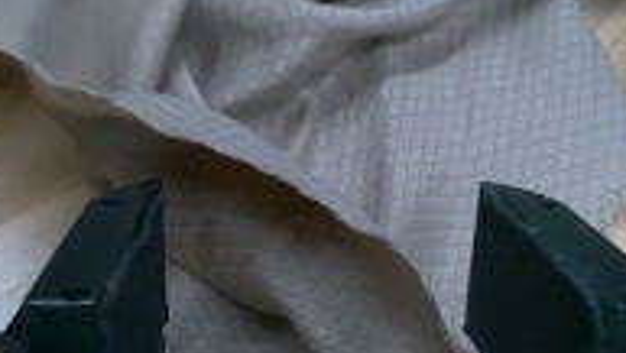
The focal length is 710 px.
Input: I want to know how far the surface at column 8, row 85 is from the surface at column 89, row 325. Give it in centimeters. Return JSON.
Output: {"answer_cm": 8.8}
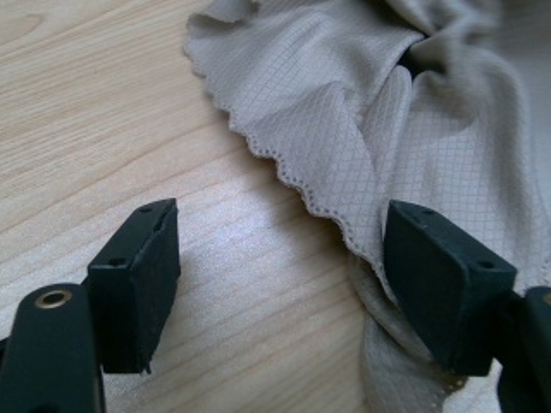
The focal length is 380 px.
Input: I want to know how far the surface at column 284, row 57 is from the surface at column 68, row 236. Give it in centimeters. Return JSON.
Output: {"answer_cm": 9.6}
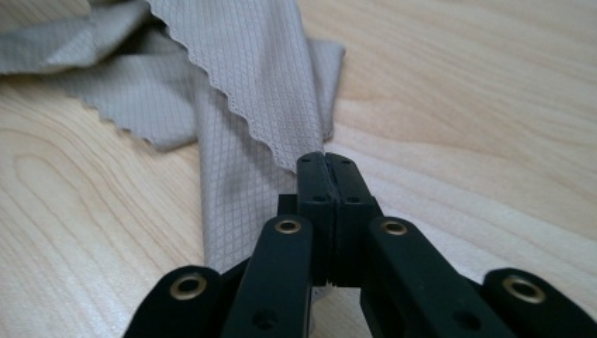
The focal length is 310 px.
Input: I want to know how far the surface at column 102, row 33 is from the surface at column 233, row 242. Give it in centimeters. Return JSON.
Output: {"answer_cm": 13.4}
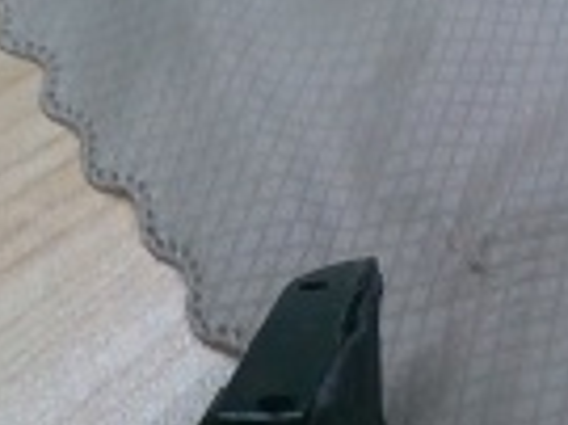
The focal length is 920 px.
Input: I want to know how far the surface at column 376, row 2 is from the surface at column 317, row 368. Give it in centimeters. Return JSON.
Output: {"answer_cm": 8.0}
